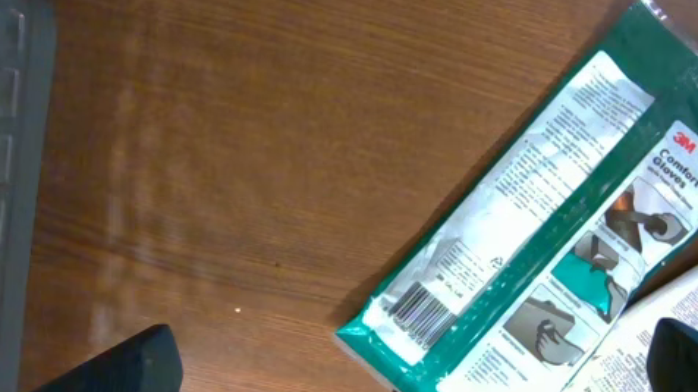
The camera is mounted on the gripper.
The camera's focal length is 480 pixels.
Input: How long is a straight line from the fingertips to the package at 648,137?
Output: 28.0 centimeters
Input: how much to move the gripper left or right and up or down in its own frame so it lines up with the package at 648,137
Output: right by 15.5 centimeters / down by 4.3 centimeters
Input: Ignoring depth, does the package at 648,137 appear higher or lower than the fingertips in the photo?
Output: higher
